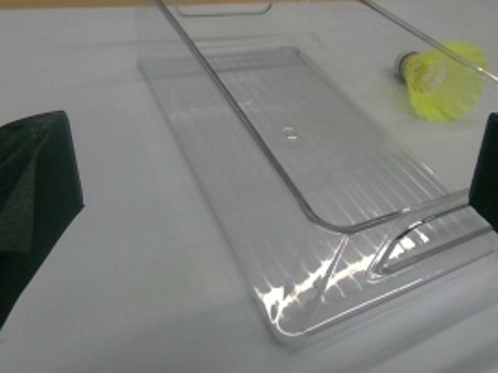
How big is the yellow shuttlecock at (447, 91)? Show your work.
True size: about 4.4 cm
Edges: (437, 50), (455, 119)
Apparent size = sqrt((455 - 437)^2 + (119 - 50)^2) = 71 px
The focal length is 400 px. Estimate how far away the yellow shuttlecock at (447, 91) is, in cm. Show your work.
Distance from the camera = focal length * true size / apparent size = 400 * 4.4 / 71 = 24.8 cm
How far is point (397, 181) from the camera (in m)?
0.26
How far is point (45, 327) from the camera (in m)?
0.16
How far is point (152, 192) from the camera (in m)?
0.22
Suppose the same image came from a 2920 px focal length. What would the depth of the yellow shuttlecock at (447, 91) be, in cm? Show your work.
Distance from the camera = focal length * true size / apparent size = 2920 * 4.4 / 71 = 181.0 cm
